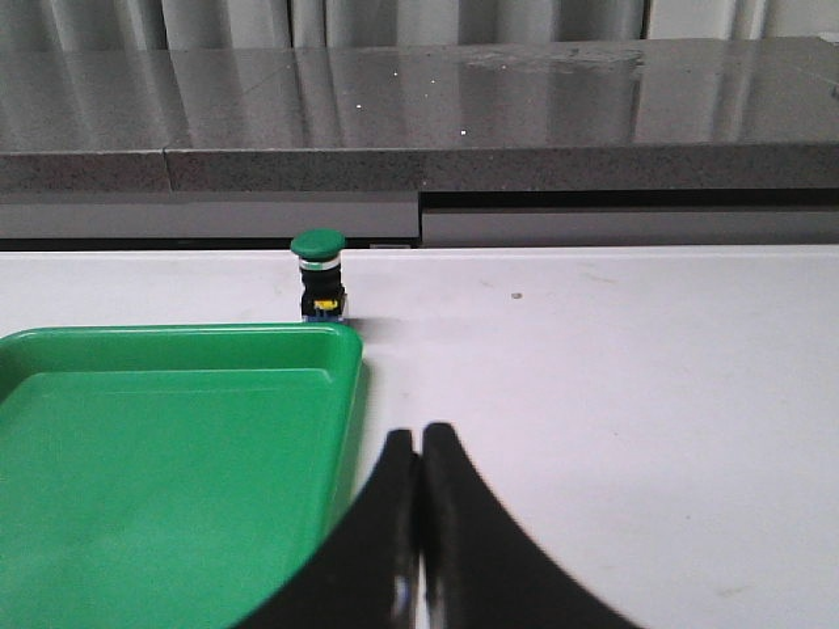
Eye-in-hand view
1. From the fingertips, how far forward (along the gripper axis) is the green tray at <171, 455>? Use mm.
About 219 millimeters
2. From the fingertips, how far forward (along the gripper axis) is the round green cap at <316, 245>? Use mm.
About 324 millimeters
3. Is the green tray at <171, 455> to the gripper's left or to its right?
Left
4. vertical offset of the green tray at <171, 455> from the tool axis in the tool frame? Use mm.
144 millimeters down
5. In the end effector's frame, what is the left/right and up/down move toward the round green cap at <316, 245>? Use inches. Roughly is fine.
3 inches left / 2 inches down
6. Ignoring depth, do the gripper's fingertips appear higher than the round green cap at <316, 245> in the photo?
No
